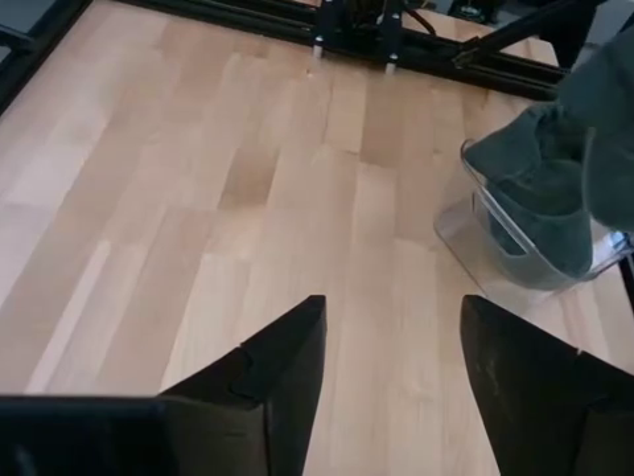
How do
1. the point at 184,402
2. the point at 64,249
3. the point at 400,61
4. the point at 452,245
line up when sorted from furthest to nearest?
the point at 400,61 → the point at 452,245 → the point at 64,249 → the point at 184,402

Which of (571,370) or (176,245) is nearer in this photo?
(571,370)

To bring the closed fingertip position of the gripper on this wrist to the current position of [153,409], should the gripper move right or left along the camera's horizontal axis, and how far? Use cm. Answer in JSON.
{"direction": "left", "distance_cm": 3.3}

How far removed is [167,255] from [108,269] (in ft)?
0.17

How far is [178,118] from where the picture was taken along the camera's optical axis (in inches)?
20.62

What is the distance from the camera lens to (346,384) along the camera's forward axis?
37.3 cm

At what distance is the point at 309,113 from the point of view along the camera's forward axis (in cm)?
56.2

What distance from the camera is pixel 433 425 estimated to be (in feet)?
1.19

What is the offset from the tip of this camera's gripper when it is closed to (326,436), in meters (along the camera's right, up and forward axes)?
(-0.011, -0.142, 0.239)

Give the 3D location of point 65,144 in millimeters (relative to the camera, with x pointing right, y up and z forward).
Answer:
(-267, 99, 478)

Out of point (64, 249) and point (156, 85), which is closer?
point (64, 249)

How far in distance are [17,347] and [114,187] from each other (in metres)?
0.17

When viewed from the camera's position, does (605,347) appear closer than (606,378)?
No

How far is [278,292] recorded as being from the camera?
413 millimetres

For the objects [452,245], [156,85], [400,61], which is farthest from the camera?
[400,61]

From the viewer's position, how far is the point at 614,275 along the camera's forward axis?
1.575 feet

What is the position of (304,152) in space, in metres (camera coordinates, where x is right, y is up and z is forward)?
(-0.014, 0.103, 0.521)

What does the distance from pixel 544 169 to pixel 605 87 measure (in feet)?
0.33

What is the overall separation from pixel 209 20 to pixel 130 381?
20.47 inches

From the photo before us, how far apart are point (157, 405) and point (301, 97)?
0.58 m

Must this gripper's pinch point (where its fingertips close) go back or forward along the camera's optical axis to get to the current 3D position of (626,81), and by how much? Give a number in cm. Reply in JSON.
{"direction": "forward", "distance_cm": 15.3}

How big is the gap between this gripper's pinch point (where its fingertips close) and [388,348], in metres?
0.30

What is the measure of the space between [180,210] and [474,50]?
19.07 inches

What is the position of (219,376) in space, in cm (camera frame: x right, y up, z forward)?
(-1.5, -2.1, 6.6)

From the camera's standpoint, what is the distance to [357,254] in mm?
450

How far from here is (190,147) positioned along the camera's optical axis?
501 millimetres

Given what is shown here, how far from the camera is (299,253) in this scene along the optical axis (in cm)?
44.2
